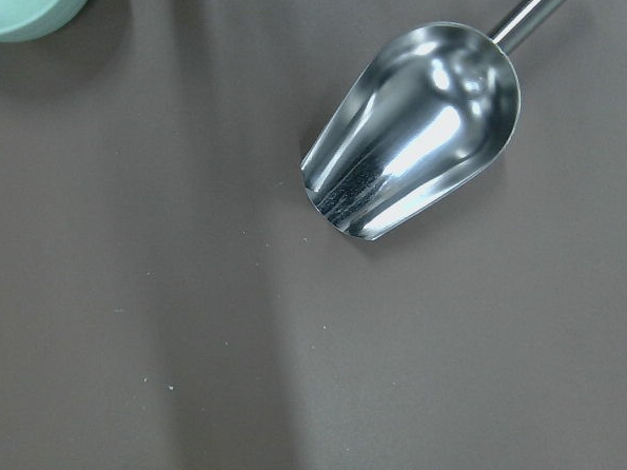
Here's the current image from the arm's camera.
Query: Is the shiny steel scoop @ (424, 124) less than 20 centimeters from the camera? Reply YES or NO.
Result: NO
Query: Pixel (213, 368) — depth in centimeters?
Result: Approximately 35 centimeters
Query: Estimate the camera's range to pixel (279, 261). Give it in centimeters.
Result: Approximately 34 centimeters
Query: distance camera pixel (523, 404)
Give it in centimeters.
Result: Approximately 34 centimeters
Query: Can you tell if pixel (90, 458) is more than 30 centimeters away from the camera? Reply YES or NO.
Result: YES
